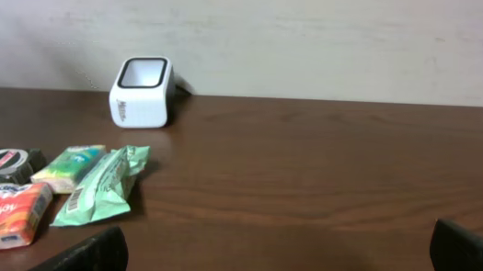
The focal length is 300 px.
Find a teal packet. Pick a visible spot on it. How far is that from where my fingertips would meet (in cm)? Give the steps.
Where the fingertips would meet: pixel (272, 252), depth ≈ 9.5 cm
Teal packet: pixel (97, 200), depth ≈ 29.8 cm
Forward = object depth − fingertip depth = 29.8 − 9.5 = 20.3 cm
Right of the fingertips ≈ -17.7 cm
Down from the fingertips ≈ 2.3 cm
Straight-line distance = √(forward² + right² + down²) = √(20.3² + (-17.7)² + 2.3²) = 27.0 cm
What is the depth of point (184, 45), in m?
0.571
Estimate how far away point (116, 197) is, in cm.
30.0
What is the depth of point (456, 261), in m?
0.083
